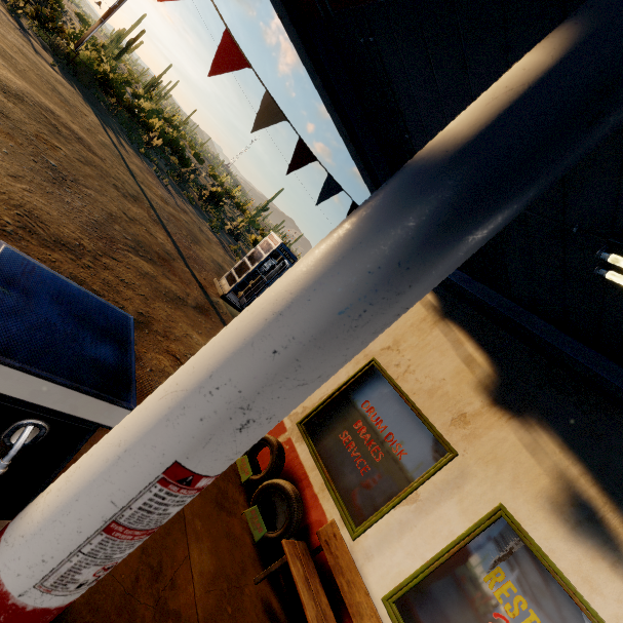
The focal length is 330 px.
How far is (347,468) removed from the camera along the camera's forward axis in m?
4.34

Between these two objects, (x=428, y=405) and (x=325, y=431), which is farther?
(x=325, y=431)

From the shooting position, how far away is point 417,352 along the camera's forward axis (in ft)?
15.2

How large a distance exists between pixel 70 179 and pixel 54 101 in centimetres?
605

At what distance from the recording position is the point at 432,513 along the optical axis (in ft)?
11.6

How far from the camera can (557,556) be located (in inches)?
113

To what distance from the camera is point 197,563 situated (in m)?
3.14

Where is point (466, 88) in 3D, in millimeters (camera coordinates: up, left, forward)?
(1565, -1091, 2310)

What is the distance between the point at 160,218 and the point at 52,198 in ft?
18.5

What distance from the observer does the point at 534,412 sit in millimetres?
3536

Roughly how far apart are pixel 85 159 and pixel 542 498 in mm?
12222

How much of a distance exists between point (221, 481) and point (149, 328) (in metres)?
2.82

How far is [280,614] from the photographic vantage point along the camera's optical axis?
3482 millimetres

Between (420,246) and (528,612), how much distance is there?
3858mm

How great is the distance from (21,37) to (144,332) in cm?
1681

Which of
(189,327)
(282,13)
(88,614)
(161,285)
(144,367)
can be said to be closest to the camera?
(88,614)

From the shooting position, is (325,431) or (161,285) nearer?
(325,431)

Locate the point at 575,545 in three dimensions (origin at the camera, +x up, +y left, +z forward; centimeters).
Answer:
(-205, -232, 286)

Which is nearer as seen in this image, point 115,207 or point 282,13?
point 282,13

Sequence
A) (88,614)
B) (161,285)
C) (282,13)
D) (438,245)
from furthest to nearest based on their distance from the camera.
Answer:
(161,285), (282,13), (88,614), (438,245)

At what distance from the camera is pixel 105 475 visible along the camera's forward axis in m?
0.76

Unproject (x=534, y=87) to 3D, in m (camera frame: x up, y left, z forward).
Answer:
(0.47, -0.47, 0.69)

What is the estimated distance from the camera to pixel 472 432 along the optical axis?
374 centimetres
